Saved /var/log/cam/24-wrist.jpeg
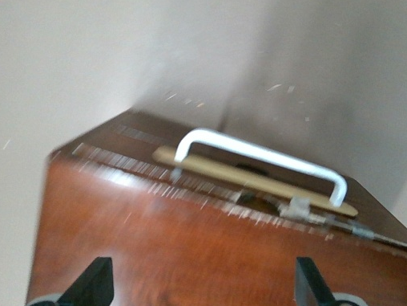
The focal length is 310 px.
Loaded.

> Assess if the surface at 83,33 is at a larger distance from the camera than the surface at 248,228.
yes
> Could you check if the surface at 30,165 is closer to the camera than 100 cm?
yes
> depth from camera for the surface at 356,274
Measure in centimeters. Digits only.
25.4
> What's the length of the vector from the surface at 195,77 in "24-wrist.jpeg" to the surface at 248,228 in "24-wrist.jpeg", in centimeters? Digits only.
24.5
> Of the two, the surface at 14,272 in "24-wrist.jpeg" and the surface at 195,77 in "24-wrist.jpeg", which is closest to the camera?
surface at 195,77 in "24-wrist.jpeg"
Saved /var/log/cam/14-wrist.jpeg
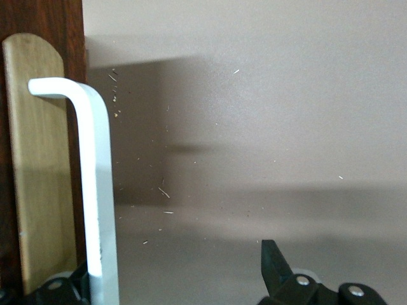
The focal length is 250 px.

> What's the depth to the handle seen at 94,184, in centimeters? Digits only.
10.6
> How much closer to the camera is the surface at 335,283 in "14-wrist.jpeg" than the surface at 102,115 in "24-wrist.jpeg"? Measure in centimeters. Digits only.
20.3
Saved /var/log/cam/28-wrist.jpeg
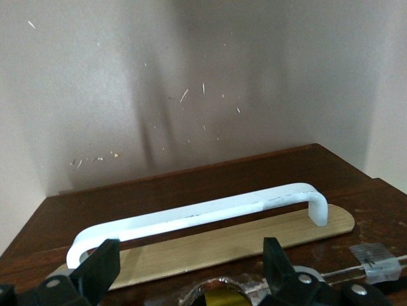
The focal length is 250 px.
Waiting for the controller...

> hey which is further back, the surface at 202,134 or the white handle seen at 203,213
surface at 202,134
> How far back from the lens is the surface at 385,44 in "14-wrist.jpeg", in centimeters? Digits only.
21.3
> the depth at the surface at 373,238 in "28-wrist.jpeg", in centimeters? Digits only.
16.9
